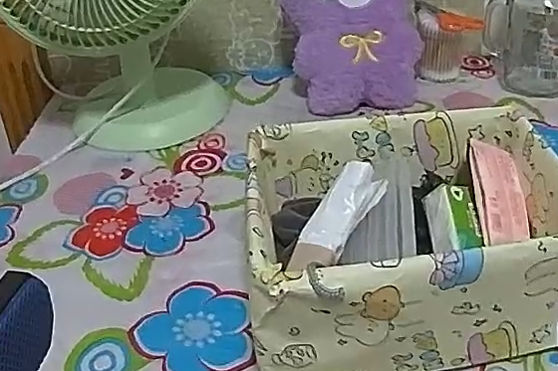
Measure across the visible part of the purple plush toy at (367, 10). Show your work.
Physical size ≈ 14.5 cm
Edges: (285, 26), (414, 2)
Size in pixels = √((414 − 285)² + (26 − 2)²) = 131 px
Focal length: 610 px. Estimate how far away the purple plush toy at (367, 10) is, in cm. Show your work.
Distance = focal length × physical size ÷ size in pixels = 610 × 14.5 ÷ 131 = 67.5 cm
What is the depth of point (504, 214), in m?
0.380
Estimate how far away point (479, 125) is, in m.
0.433
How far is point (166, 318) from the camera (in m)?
0.390
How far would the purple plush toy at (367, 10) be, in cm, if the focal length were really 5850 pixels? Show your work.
Distance = focal length × physical size ÷ size in pixels = 5850 × 14.5 ÷ 131 = 647.5 cm
